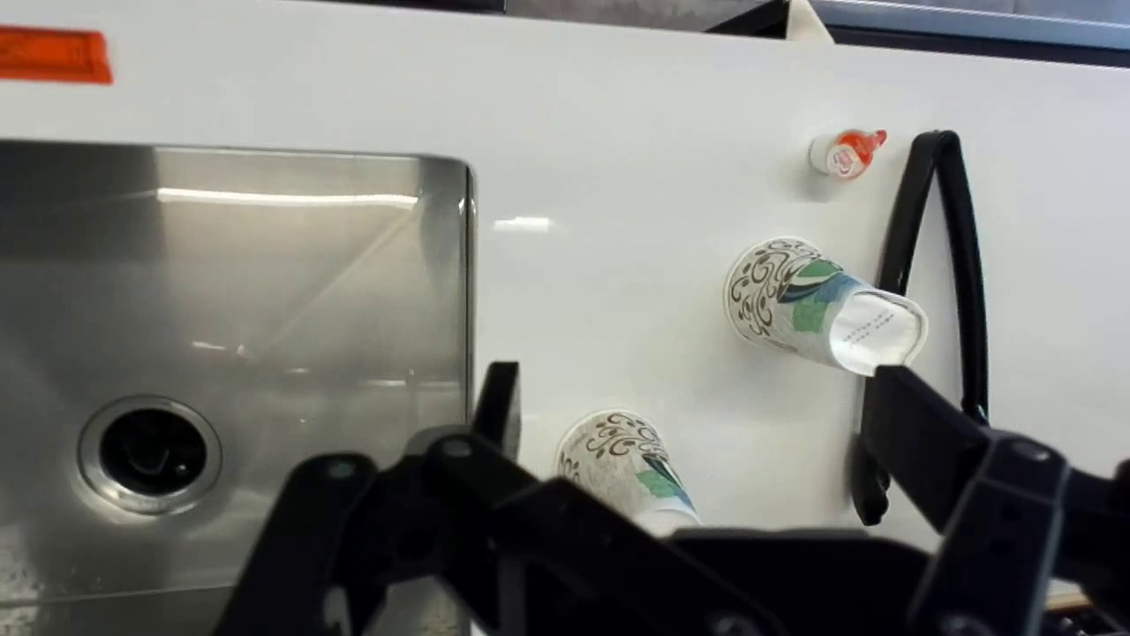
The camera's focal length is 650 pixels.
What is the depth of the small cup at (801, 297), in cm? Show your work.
Real span ~ 13.2 cm
Opposite edges: (728, 275), (925, 336)
Span in pixels = sqrt((925 - 728)**2 + (336 - 275)**2) = 206 px
Distance = focal length * real span / span in pixels = 650 * 13.2 / 206 = 41.7 cm
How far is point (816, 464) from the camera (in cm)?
52.1
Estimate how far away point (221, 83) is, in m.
0.37
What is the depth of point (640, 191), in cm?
43.6
